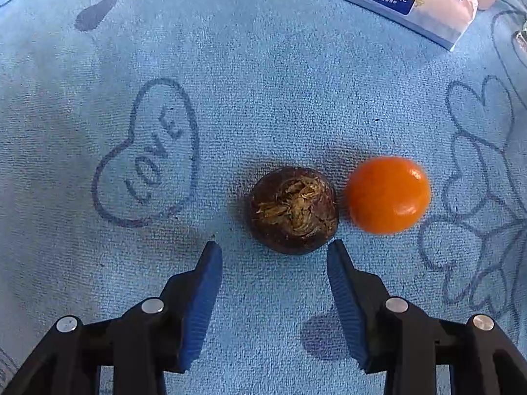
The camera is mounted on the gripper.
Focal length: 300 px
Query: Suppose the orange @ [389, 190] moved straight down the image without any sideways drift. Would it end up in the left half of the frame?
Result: no
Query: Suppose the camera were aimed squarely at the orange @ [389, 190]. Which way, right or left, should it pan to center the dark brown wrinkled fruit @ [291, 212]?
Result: left
